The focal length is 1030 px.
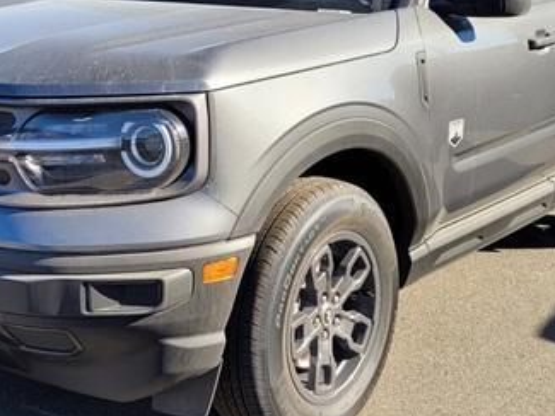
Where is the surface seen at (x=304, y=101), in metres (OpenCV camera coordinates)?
(0.08, -0.32, 3.12)

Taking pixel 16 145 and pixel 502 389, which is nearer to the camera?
pixel 16 145

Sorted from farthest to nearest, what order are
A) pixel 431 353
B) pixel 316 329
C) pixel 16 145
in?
1. pixel 431 353
2. pixel 316 329
3. pixel 16 145

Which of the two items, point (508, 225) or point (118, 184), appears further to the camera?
point (508, 225)

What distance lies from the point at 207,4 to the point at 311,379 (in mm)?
1452

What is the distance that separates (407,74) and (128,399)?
4.75 feet

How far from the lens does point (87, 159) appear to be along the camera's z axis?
2.78m

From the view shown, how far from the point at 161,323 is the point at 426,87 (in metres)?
1.38

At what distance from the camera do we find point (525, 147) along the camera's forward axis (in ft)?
14.3

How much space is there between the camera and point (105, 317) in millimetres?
2771

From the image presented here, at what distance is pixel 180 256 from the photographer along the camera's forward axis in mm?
2785

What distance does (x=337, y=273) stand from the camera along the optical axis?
347 cm

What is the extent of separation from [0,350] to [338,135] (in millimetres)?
1201

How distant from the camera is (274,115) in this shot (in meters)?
3.01

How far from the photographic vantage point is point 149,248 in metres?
2.75

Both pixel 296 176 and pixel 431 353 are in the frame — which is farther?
pixel 431 353

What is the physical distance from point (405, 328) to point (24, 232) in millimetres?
2177

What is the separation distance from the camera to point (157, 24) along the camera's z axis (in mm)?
3371

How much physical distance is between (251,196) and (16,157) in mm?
667

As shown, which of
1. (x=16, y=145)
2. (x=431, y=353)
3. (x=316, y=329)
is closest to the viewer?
(x=16, y=145)

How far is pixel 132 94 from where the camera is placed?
278cm

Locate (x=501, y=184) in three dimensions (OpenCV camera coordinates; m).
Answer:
(0.91, -0.10, 4.26)

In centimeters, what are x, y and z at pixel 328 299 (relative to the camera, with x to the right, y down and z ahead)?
(17, 30, 344)
